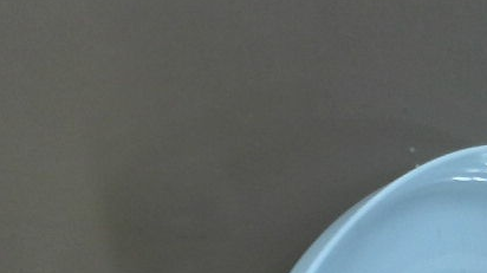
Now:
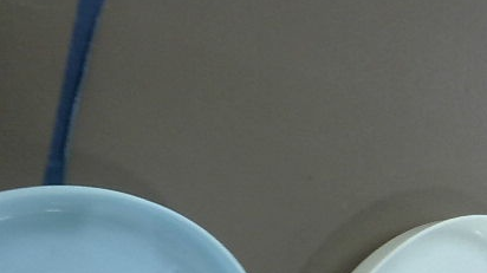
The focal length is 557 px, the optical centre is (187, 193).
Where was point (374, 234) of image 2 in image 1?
out of view
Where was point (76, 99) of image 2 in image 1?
out of view
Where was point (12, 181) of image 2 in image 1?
out of view
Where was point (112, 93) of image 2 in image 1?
out of view
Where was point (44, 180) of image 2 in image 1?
out of view
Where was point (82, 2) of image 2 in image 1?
out of view
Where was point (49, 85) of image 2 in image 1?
out of view
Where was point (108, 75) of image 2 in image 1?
out of view
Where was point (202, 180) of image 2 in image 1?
out of view
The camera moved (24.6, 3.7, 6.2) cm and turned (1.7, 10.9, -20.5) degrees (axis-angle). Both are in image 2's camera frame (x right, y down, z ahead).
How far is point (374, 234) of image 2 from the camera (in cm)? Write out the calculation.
Match in image 1: out of view, so can't triangulate
Depth ≈ 27.9 cm
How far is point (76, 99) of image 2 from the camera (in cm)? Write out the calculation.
Match in image 1: out of view, so can't triangulate
Depth ≈ 21.0 cm
